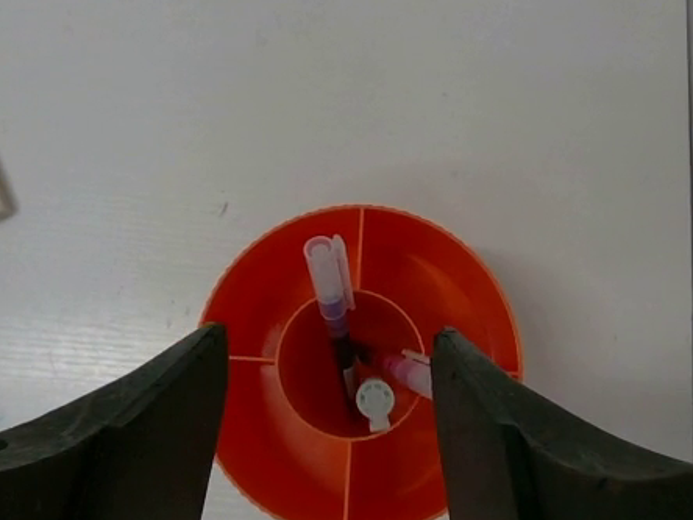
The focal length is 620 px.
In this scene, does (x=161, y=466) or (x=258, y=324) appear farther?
(x=258, y=324)

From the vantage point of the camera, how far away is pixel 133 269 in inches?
15.36

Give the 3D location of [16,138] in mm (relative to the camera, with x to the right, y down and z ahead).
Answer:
(-224, -83, 414)

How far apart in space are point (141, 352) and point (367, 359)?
167mm

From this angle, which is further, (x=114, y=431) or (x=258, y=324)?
(x=258, y=324)

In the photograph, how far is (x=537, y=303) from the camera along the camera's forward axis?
368 millimetres

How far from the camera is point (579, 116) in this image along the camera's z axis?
389 mm

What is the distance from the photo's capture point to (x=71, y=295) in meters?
0.390

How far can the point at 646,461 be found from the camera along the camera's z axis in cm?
7.1

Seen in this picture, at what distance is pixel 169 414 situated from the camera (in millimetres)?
105

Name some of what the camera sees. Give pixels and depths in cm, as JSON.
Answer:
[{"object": "round orange plastic tub", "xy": [306, 472], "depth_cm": 31.0}, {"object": "lilac pen", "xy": [331, 284], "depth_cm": 23.7}]

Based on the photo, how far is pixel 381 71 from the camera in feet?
1.327

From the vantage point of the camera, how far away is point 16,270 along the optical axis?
0.396 m

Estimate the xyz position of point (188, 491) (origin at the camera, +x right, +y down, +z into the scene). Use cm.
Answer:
(-3.0, 4.4, 11.6)

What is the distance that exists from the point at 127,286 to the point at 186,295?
3.9 centimetres

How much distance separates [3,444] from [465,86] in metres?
0.368

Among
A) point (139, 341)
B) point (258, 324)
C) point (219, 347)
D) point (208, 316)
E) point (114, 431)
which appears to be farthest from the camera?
point (139, 341)

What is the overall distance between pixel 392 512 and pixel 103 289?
22.9 cm
